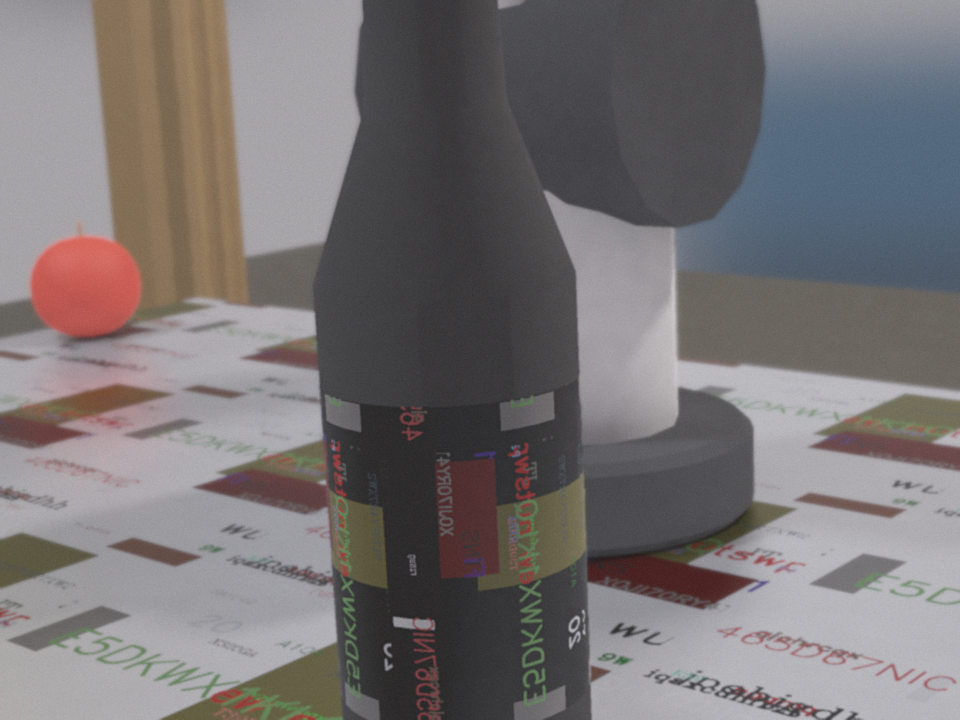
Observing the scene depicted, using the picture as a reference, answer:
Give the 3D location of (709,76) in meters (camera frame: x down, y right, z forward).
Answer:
(-0.103, 0.084, 0.606)

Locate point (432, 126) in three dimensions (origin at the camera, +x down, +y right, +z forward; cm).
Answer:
(-5.0, -1.0, 35.4)

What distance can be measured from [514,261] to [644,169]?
0.763ft

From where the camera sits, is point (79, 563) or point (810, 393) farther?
point (810, 393)

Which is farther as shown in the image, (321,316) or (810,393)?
(810,393)

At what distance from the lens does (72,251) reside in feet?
3.416

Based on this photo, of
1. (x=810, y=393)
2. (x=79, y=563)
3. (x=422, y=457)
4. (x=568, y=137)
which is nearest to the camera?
(x=422, y=457)

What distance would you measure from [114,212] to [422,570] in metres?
4.061

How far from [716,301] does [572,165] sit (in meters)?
4.884

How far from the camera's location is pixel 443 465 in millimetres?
357

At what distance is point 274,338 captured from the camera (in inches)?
40.71

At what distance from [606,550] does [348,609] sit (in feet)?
0.769

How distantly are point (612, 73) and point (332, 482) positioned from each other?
232mm

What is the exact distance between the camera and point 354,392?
1.186 feet

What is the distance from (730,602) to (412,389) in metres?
0.233

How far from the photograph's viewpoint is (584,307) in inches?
24.03

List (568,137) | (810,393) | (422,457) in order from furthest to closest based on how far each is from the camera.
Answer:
(810,393), (568,137), (422,457)

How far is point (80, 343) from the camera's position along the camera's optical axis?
1.048 metres

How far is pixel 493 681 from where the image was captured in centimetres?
36.8

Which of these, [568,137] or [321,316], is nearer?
[321,316]

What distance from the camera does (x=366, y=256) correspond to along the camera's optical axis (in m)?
0.356

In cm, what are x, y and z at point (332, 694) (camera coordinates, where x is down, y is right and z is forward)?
(9.9, -4.4, 49.4)

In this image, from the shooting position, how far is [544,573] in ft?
1.212
